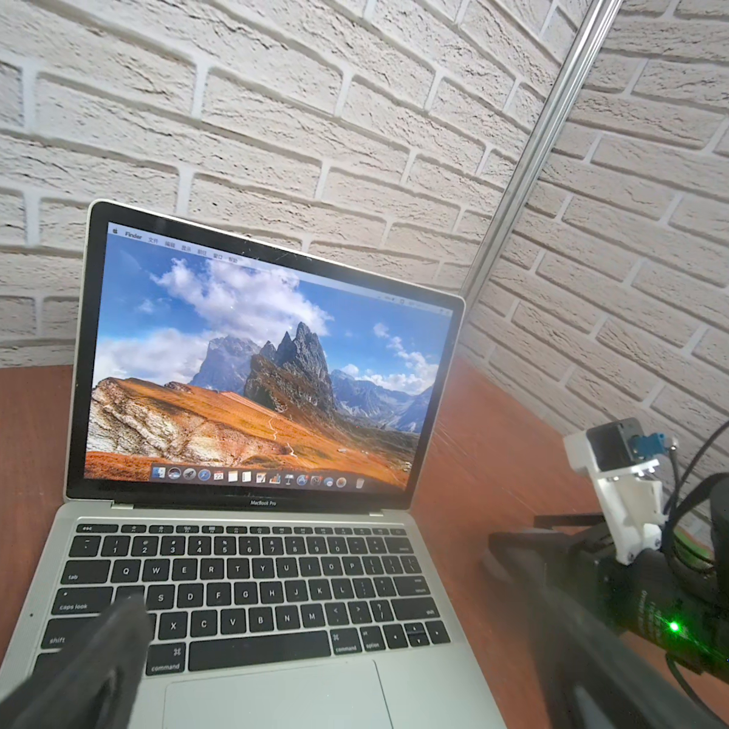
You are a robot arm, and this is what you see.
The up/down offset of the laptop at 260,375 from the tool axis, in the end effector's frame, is 64 millimeters down.
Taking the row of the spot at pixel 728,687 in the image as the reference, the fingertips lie above it.
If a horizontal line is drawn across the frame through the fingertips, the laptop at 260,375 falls above it.
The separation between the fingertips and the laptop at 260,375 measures 256 millimeters.
